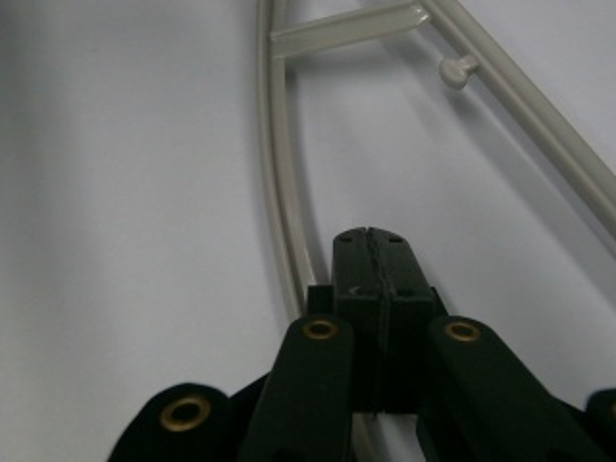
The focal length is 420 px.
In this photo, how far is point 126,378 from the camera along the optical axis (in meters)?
0.111

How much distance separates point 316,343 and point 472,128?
9.2cm

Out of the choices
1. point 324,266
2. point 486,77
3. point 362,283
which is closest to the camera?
point 362,283

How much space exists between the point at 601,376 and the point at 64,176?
157mm

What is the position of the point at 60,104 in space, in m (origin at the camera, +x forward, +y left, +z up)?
(0.145, 0.084, 0.043)

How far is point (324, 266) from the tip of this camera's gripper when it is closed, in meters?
0.013

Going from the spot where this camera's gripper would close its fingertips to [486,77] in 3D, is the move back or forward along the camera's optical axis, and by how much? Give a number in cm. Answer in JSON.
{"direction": "forward", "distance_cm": 2.1}

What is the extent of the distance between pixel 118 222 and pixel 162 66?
6.1cm

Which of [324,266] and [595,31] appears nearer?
[324,266]

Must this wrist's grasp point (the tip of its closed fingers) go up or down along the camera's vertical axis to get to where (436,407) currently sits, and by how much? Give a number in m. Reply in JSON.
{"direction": "down", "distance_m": 0.021}

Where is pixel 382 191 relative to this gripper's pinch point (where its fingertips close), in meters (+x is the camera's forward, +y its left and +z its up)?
(0.019, -0.010, 0.021)

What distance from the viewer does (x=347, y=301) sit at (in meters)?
0.075

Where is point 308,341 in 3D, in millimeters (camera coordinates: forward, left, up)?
(67, 0, -18)

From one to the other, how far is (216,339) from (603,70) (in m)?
0.160

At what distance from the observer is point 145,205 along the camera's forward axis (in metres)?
0.130

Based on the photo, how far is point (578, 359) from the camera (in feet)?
0.299

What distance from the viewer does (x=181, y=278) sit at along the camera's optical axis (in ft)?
0.395

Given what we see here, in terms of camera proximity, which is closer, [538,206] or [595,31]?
[538,206]

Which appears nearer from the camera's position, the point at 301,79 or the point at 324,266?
the point at 324,266

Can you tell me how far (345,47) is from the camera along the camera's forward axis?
0.491 ft

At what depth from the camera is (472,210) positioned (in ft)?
0.416

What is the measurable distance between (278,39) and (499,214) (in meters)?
0.097

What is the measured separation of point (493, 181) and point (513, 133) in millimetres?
15

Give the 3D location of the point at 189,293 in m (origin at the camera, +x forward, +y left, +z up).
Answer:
(0.119, 0.033, -0.018)

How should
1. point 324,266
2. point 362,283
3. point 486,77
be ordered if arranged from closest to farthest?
point 362,283 → point 324,266 → point 486,77

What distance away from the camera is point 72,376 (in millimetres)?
111

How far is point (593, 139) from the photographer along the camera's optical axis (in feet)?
0.437
